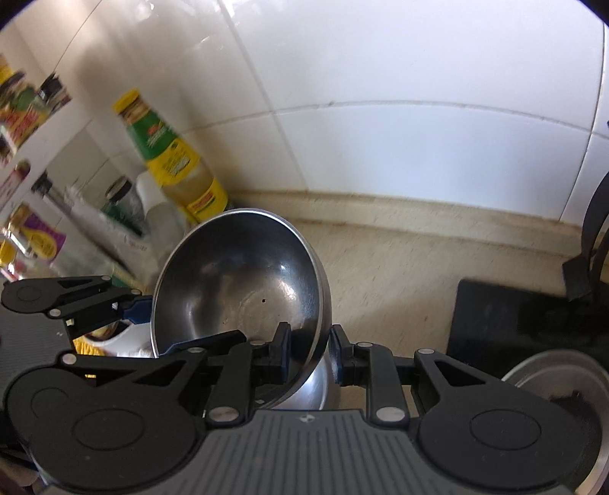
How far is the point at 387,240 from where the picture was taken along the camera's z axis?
346 millimetres

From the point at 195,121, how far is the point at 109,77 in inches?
7.05

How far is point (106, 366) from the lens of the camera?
0.316 feet

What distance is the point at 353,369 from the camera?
0.09 metres

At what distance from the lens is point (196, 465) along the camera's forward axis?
0.04 metres

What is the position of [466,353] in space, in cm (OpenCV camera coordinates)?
(15.9, 9.1, 23.8)

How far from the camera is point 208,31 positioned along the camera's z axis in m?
0.20

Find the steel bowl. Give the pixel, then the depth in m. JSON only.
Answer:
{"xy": [244, 282], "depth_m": 0.172}

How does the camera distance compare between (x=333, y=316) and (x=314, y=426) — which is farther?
(x=333, y=316)

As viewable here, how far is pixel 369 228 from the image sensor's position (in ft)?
1.20

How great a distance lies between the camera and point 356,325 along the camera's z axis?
0.30m

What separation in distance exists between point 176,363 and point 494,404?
9.2 centimetres

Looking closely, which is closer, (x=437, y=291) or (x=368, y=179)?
(x=437, y=291)

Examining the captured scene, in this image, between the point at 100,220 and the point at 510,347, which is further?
the point at 100,220

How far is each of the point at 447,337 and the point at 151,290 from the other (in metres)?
0.39

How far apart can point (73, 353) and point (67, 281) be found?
7.3 centimetres

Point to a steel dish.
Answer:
(552, 377)

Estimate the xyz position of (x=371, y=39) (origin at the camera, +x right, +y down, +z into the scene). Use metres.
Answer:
(0.053, -0.182, 0.175)

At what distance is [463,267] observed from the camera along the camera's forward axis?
0.958 ft
